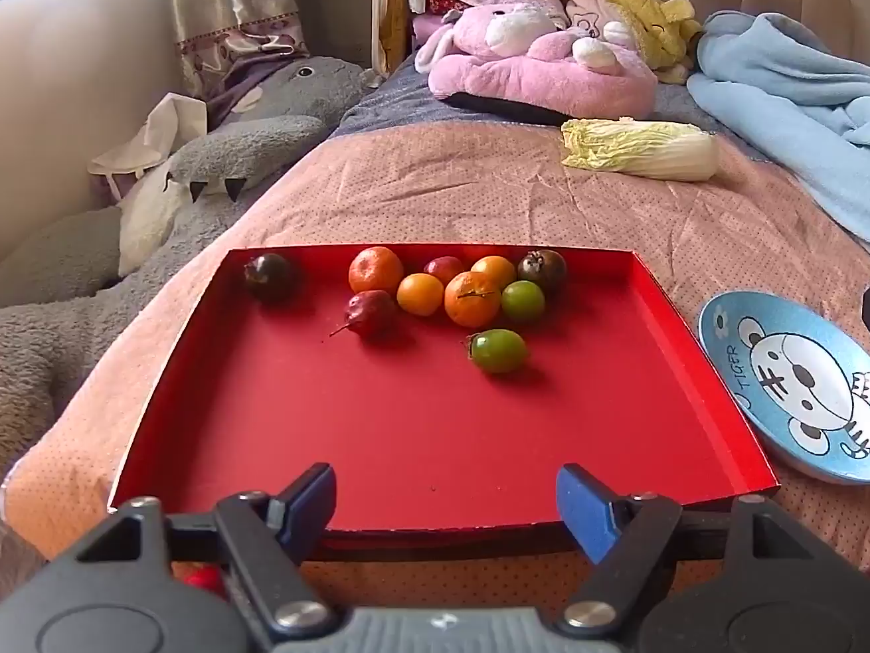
the green tomato at pixel (x=496, y=349)_width:
3.7 centimeters.
farther from viewpoint the grey plush at pixel (x=53, y=341) vs the green tomato at pixel (x=496, y=349):
The grey plush.
